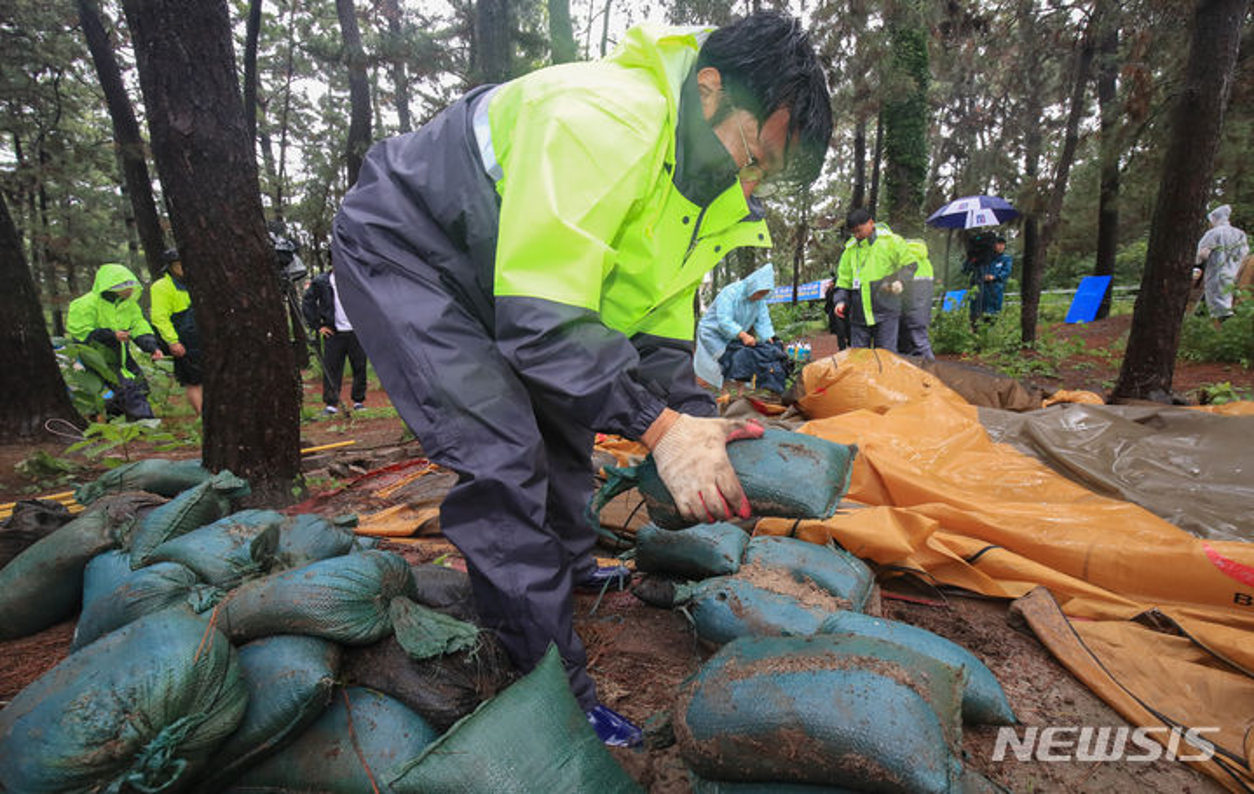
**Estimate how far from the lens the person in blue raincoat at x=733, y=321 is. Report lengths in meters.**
That's 3.895 meters.

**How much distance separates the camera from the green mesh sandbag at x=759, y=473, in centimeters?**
Close to 135.2 centimeters.

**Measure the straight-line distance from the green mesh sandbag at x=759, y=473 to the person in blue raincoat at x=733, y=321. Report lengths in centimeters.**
Around 263.5 centimeters, point to point.

